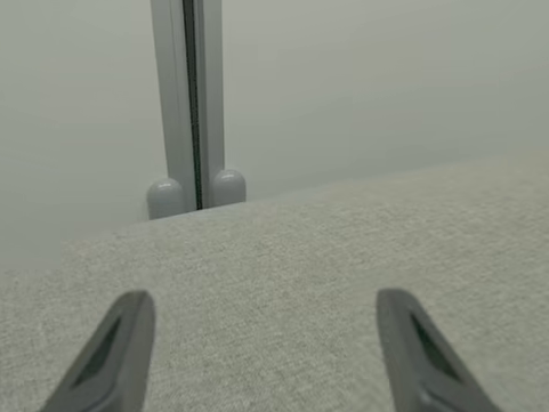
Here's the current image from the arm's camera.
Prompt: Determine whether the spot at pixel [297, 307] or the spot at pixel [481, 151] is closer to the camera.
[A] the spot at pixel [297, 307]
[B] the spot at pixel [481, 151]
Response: A

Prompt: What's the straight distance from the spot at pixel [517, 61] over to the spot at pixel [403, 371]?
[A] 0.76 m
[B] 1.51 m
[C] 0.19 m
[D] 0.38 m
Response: A

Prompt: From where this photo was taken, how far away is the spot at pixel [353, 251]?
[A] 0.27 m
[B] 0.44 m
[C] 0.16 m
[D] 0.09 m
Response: A

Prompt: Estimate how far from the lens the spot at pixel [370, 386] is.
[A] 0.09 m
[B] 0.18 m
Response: B

